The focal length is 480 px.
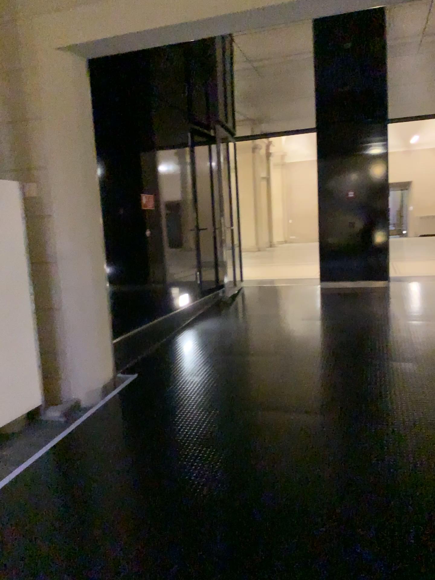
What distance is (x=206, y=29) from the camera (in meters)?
3.50

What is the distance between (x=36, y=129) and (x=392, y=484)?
369cm

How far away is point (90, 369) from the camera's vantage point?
13.8 feet

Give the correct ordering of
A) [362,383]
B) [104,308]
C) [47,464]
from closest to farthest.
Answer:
[47,464] → [362,383] → [104,308]

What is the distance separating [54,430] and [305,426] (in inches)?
73.5

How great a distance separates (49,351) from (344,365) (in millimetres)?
2625

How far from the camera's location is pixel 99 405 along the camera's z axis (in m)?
3.96

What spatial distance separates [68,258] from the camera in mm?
4156

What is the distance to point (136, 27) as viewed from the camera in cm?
367

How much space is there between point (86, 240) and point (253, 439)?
2191 millimetres

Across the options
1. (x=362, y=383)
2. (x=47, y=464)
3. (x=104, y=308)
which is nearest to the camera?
(x=47, y=464)

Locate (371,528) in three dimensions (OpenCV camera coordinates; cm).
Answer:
(71, 111, 219)

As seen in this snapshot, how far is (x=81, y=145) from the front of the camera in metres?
4.06

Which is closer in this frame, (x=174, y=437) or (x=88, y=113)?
(x=174, y=437)

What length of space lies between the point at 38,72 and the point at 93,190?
1027 mm

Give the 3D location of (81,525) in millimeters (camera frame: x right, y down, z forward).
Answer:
(-661, 1186, 2363)

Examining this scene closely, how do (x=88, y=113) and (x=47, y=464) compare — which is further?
(x=88, y=113)

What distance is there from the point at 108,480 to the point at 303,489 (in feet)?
3.53

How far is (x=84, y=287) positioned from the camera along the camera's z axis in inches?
164

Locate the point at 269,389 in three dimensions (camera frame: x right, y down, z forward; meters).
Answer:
(0.42, 0.84, 3.84)

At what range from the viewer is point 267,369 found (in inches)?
169

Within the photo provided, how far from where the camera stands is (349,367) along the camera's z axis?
167 inches
